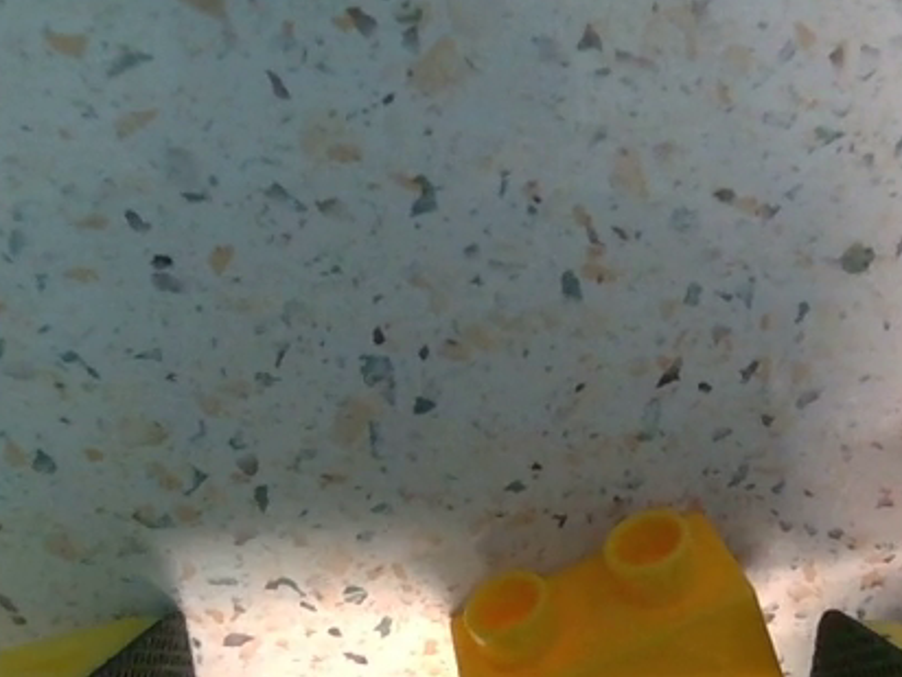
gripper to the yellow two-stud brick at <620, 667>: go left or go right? I'm going with right.
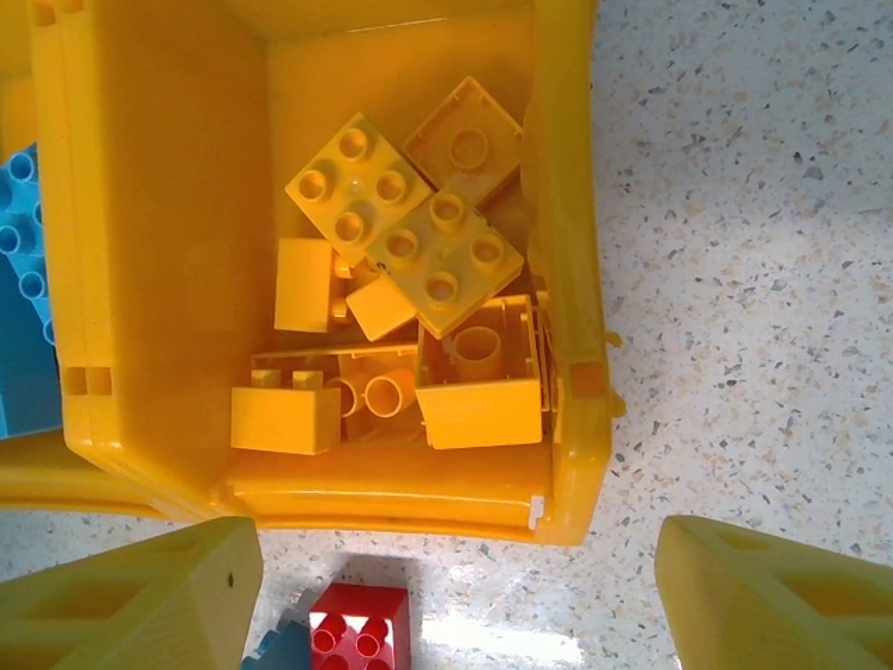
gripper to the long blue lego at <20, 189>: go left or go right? I'm going with left.
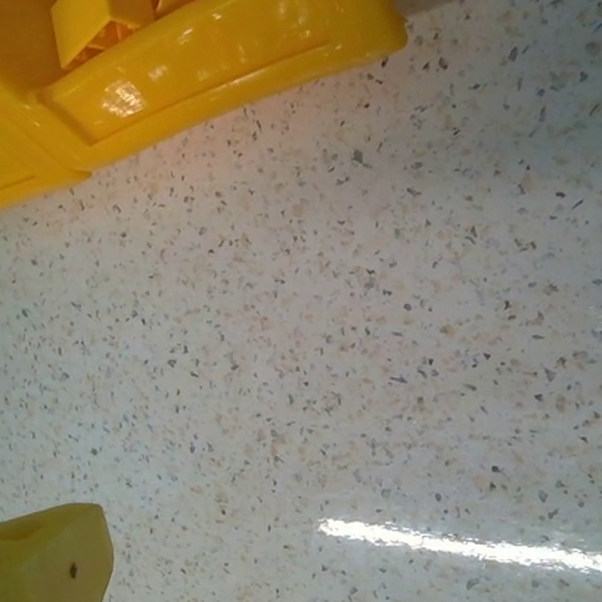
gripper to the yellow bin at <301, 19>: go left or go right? I'm going with left.
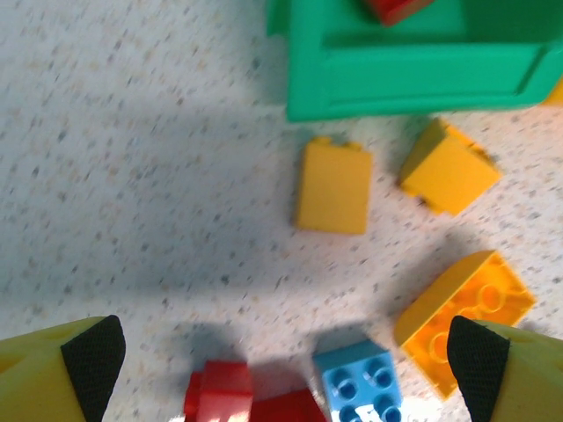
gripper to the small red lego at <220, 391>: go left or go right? I'm going with left.
